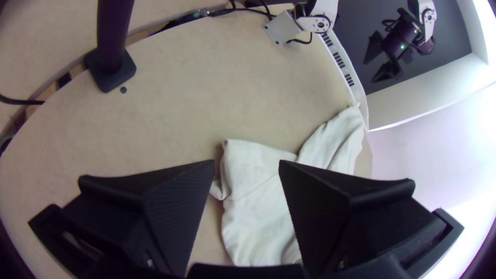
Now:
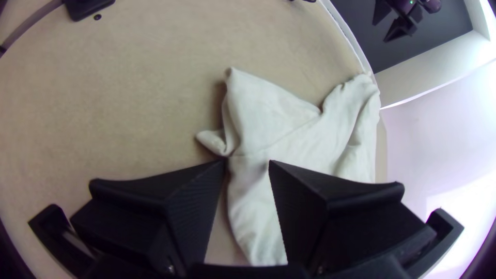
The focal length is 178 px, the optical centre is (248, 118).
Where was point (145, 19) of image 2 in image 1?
[162, 92]
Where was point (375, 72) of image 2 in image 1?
[368, 94]
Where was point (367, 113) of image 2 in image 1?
[344, 150]
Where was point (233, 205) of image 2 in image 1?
[225, 227]
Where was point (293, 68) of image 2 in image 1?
[279, 120]
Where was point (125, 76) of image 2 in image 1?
[154, 145]
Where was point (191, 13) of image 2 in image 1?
[198, 81]
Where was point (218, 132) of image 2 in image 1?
[217, 181]
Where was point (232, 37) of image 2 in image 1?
[230, 102]
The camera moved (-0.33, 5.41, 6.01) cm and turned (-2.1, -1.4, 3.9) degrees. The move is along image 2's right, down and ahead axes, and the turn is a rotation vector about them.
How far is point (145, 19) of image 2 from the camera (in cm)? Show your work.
In image 1: (162, 92)
Lens distortion: too large to triangulate
Depth ≈ 11.2 cm
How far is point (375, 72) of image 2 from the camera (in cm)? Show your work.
In image 1: (368, 94)
Lens distortion: too large to triangulate
Depth ≈ 127.8 cm
